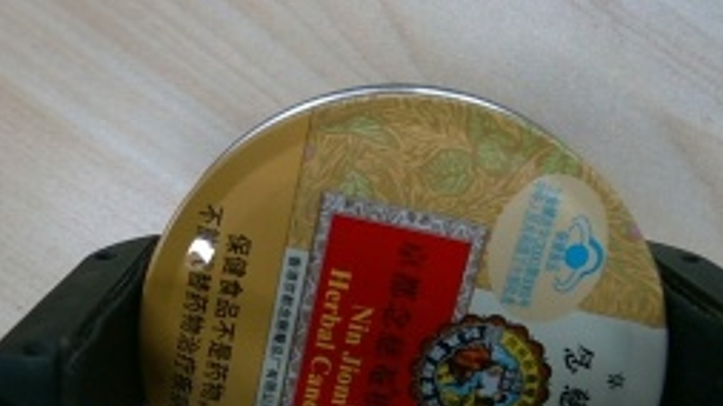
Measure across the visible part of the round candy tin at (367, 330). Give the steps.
Physical span ≈ 6.1 cm
Opposite edges: (144, 330), (664, 330)
Apparent span = 664 − 144 = 520 px
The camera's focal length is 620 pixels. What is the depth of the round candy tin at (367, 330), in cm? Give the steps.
Depth = focal length × physical span / apparent span = 620 × 6.1 / 520 = 7.3 cm
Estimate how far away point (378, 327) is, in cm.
7.1
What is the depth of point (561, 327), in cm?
7.1
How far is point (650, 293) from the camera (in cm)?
7.1
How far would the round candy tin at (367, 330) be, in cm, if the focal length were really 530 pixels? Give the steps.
Depth = focal length × physical span / apparent span = 530 × 6.1 / 520 = 6.2 cm
